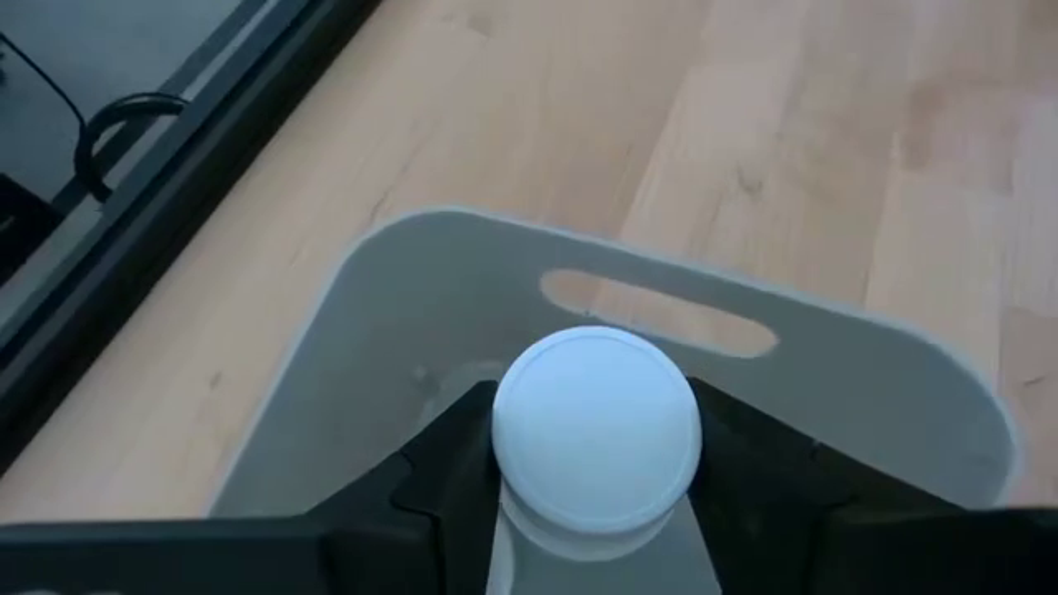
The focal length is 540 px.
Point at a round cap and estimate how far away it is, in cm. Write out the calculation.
Location: (597, 427)
Endpoints: (596, 328), (596, 533)
Apparent size = 533 - 328 = 205 px
Physical size ≈ 3.4 cm
Distance = focal length · physical size / apparent size = 540 · 3.4 / 205 = 9.0 cm
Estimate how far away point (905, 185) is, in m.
0.211
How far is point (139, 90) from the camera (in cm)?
145.8
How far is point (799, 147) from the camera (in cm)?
22.0
